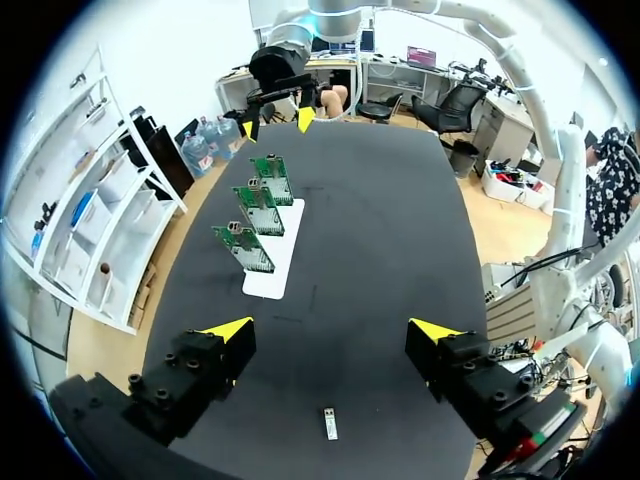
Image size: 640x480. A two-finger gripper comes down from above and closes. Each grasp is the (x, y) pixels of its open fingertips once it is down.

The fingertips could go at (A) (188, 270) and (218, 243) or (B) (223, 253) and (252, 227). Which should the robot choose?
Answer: B

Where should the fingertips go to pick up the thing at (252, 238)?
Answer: [[218, 239], [264, 241]]

